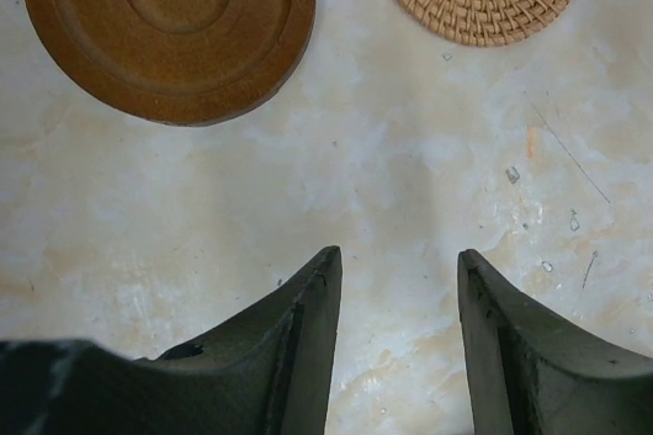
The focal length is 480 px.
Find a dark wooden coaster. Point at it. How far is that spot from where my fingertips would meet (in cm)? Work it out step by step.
Where the fingertips would meet: at (399, 262), depth ≈ 14.9 cm
Dark wooden coaster: at (170, 4), depth ≈ 19.3 cm
Ahead = object depth − fingertip depth = 19.3 − 14.9 = 4.4 cm
Right of the fingertips ≈ -9.2 cm
Down from the fingertips ≈ -9.8 cm
Straight-line distance = √(ahead² + right² + down²) = √(4.4² + (-9.2)² + (-9.8)²) = 14.1 cm
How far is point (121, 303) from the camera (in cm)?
20.1
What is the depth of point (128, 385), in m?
0.04
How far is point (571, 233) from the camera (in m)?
0.23
